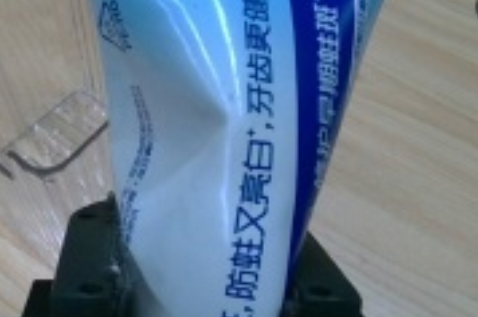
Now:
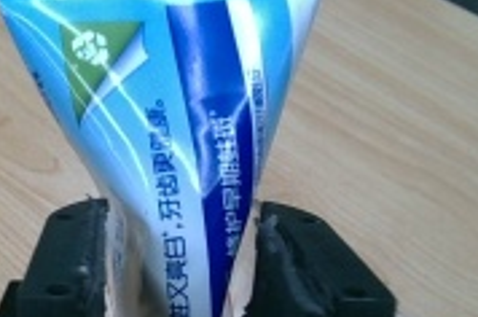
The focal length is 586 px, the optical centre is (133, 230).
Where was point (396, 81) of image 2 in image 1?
out of view
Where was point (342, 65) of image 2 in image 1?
out of view
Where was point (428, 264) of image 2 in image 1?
hidden
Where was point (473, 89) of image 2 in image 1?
out of view
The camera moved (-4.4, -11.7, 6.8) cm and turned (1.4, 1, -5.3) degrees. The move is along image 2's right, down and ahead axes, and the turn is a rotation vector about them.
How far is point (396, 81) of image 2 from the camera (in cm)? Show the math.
Same point in image 1: out of view, so can't triangulate
Depth by eye ~ 30.3 cm
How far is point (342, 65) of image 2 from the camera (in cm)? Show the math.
Same point in image 1: out of view, so can't triangulate
Depth by eye ~ 31.0 cm
